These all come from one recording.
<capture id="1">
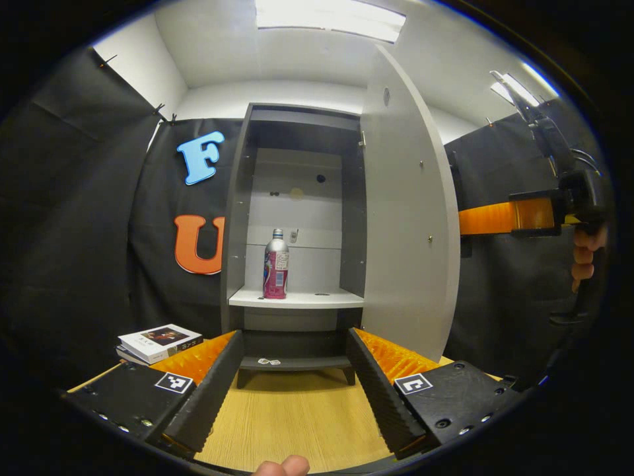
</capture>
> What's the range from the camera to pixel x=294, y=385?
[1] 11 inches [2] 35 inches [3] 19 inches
3
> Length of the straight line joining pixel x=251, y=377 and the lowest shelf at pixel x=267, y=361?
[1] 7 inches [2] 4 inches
1
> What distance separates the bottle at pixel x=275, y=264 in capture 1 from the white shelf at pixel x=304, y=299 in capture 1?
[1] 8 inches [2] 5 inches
2
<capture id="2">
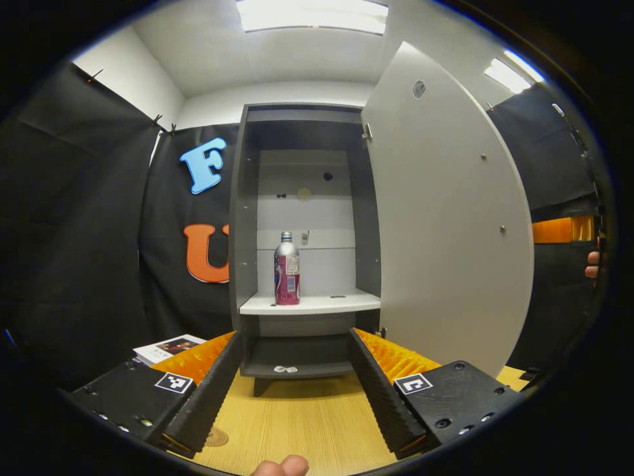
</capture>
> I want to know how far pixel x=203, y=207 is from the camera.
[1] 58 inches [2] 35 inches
2
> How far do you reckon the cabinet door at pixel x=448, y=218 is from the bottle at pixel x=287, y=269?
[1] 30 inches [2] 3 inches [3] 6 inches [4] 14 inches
4
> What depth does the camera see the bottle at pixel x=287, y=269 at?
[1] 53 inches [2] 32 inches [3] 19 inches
3
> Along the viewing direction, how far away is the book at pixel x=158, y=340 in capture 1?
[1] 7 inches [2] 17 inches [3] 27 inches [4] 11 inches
2
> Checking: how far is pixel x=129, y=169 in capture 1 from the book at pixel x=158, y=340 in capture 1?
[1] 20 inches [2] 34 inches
2
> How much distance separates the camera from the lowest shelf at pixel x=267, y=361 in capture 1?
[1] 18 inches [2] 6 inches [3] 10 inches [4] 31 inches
1
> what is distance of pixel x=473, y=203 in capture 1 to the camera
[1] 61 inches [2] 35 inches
2
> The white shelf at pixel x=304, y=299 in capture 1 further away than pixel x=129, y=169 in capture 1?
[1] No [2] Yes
1
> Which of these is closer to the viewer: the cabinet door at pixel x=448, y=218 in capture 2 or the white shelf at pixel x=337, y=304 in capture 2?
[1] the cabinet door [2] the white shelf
1
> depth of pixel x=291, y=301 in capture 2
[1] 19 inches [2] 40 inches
1
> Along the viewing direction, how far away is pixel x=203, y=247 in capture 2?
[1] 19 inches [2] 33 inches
2
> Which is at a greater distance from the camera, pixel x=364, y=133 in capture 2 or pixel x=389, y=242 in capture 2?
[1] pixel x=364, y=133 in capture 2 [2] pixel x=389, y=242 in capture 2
1
